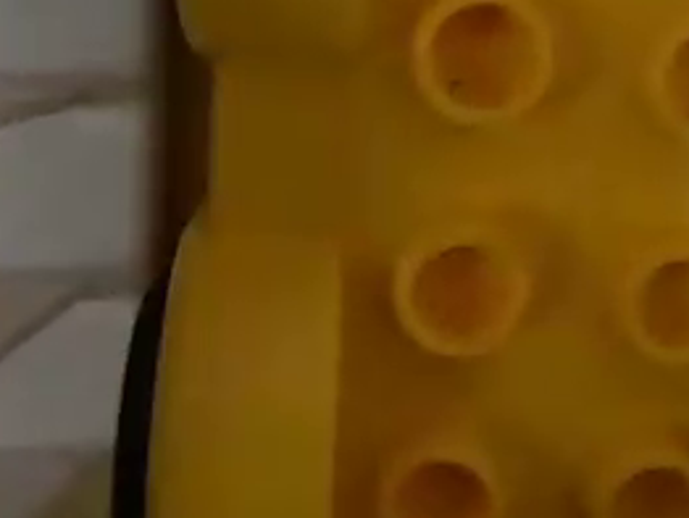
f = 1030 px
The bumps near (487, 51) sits 69 millimetres from the camera.
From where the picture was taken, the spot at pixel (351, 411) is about 76 millimetres away.
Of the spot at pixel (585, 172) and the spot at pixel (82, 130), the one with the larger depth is the spot at pixel (82, 130).
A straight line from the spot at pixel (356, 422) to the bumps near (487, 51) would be 28 millimetres long.
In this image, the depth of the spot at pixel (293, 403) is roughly 70 millimetres.
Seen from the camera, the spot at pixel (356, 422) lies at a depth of 76 millimetres.
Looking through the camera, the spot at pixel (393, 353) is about 75 millimetres away.
